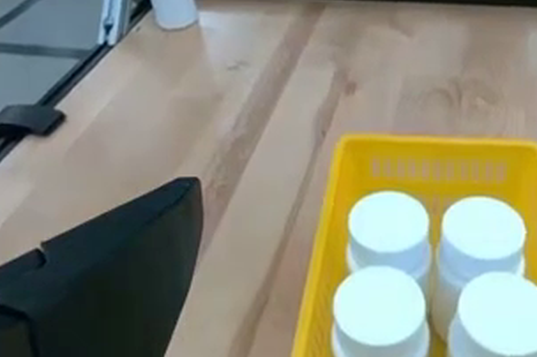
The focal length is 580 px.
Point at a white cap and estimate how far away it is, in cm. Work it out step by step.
Pixel: (378, 299)
Edge pixels: (334, 317), (424, 317)
Size in the image = 424 - 334 = 90 px
Actual size ≈ 3.4 cm
Depth = focal length · actual size / size in the image = 580 · 3.4 / 90 = 21.9 cm
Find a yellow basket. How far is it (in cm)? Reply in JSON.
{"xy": [444, 170], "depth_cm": 31.8}
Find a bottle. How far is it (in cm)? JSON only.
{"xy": [504, 326], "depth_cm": 20.9}
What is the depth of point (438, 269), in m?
0.254
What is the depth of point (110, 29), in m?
0.549
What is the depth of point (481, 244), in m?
0.239
